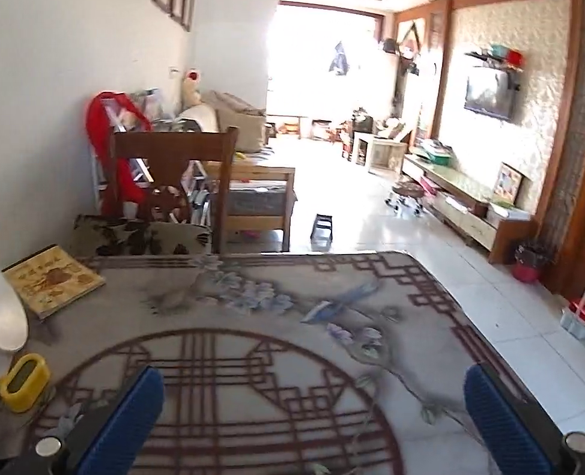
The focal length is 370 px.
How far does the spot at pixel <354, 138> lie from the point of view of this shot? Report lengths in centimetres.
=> 500.7cm
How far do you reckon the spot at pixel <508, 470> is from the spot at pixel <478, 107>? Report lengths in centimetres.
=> 371.2cm
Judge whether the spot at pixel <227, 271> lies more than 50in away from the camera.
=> No
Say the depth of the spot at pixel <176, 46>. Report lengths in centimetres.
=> 242.1cm
